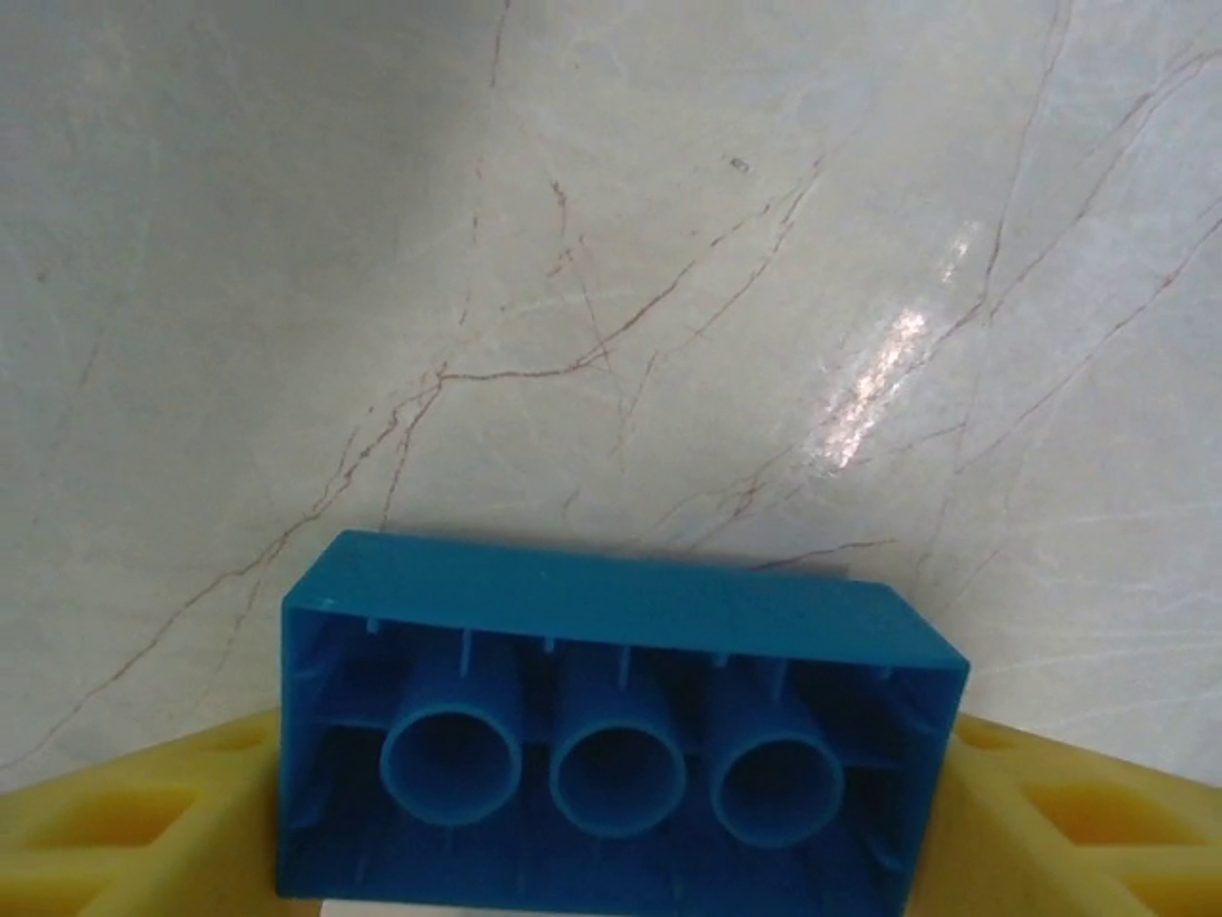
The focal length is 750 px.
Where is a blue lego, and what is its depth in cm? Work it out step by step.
Position in the image: (615, 652)
Opposite edges: (282, 712), (945, 749)
Apparent size = √((945 − 282)² + (749 − 712)²) = 664 px
Real size ≈ 6.5 cm
Distance from the camera = focal length × real size / apparent size = 750 × 6.5 / 664 = 7.3 cm
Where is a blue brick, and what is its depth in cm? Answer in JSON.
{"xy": [611, 747], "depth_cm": 7.8}
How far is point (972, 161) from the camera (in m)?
0.082
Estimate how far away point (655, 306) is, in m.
0.084
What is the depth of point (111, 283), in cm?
7.9
